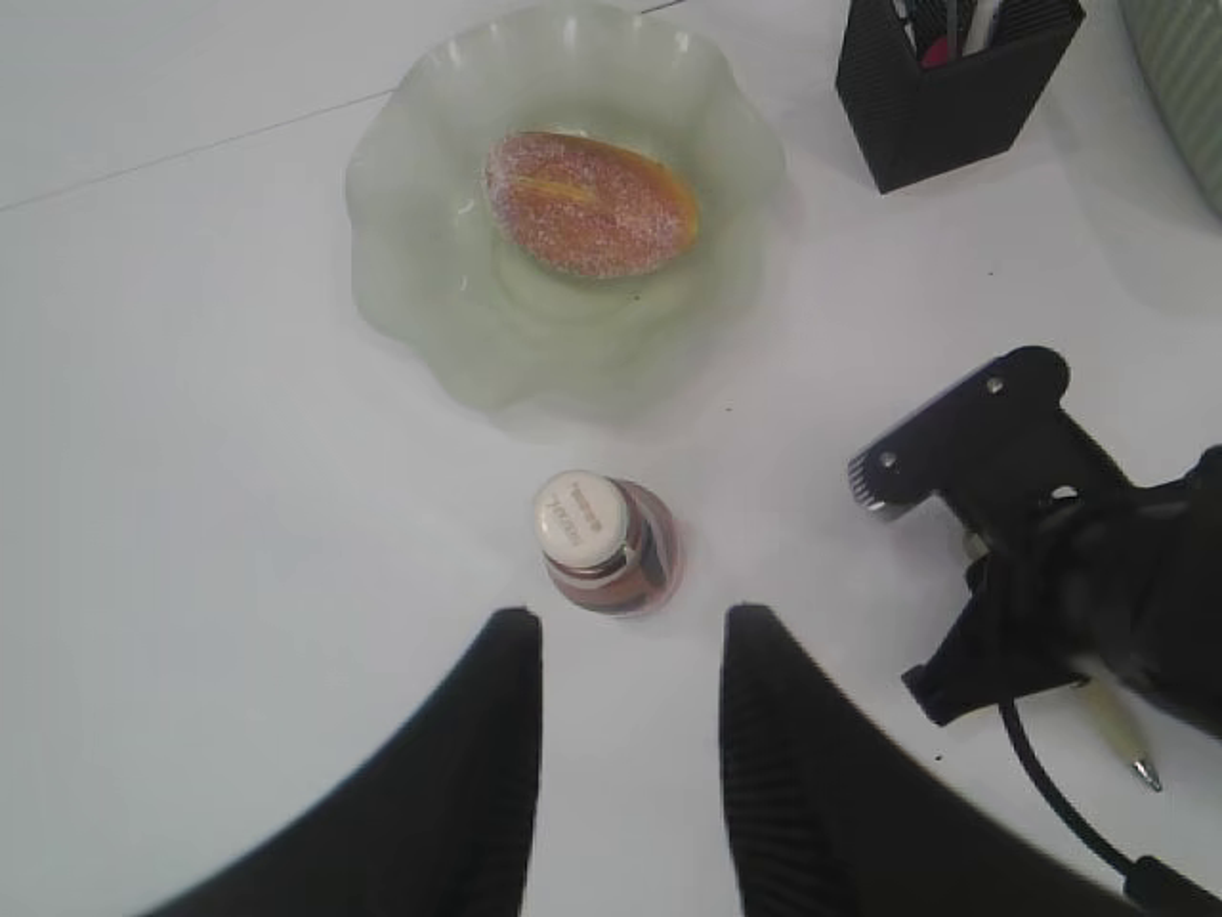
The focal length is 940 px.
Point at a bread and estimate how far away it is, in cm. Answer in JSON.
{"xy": [600, 211], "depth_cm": 45.0}
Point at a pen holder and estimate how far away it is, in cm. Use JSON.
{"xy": [923, 123], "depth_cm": 43.7}
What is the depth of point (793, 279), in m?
0.49
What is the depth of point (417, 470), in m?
0.49
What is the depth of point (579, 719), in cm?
45.5
